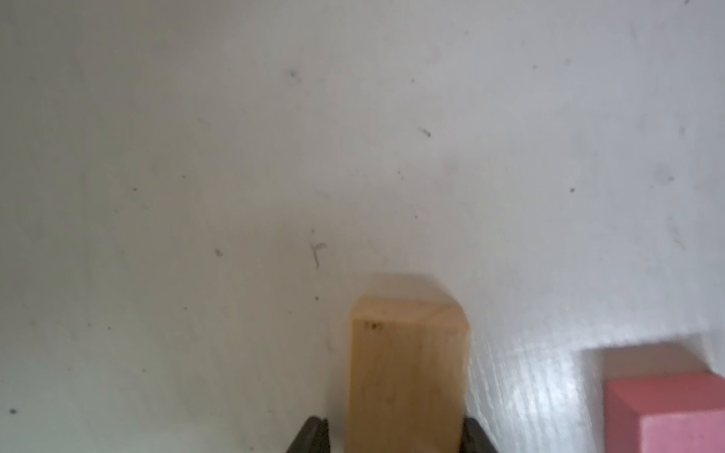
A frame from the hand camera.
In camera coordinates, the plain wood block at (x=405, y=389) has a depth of 7 centimetres.
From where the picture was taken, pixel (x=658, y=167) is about 7 centimetres away.
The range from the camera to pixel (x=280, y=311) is 10 centimetres.
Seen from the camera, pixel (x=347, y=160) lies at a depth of 9 centimetres.
